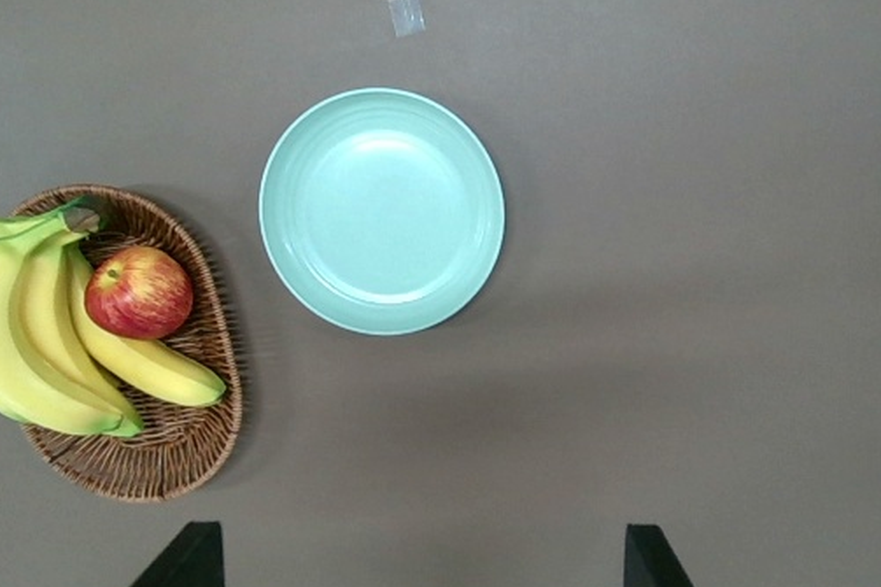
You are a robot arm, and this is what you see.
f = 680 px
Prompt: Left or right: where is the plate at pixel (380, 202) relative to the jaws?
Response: left

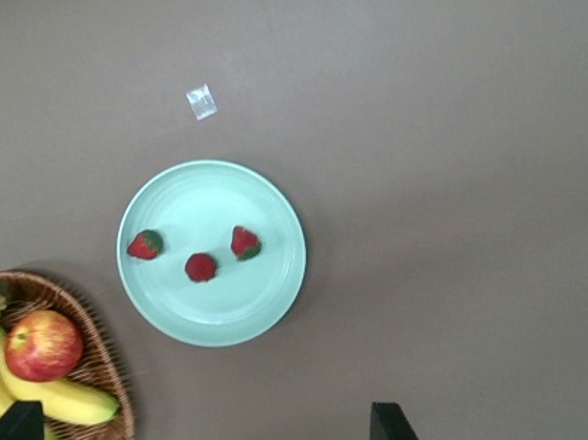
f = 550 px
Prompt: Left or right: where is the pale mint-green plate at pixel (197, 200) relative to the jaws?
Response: left

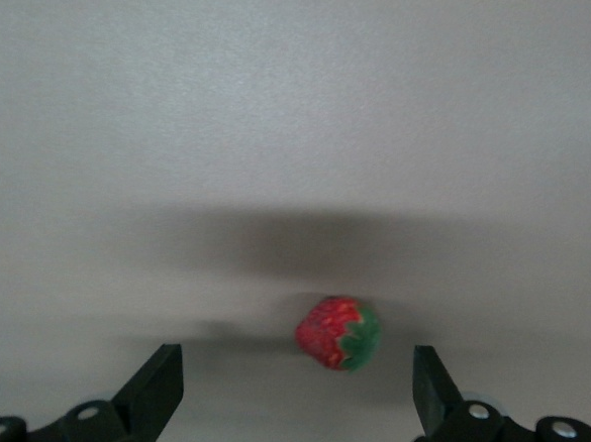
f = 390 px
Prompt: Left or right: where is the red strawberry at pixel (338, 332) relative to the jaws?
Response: right

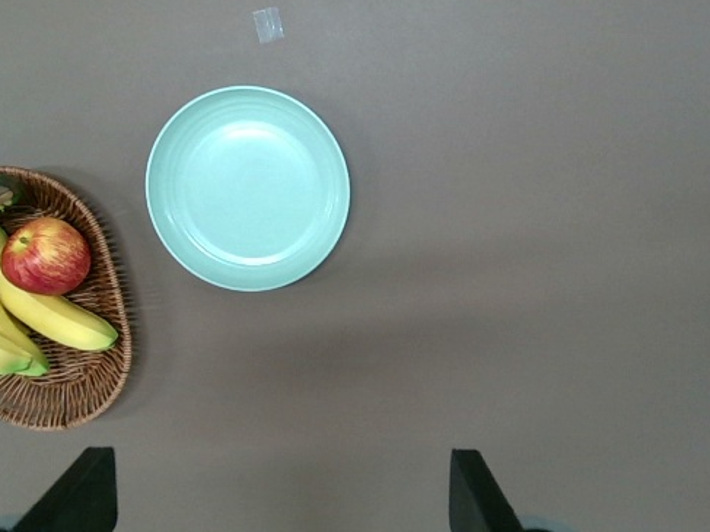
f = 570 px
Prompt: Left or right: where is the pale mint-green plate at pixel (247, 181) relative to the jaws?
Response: left

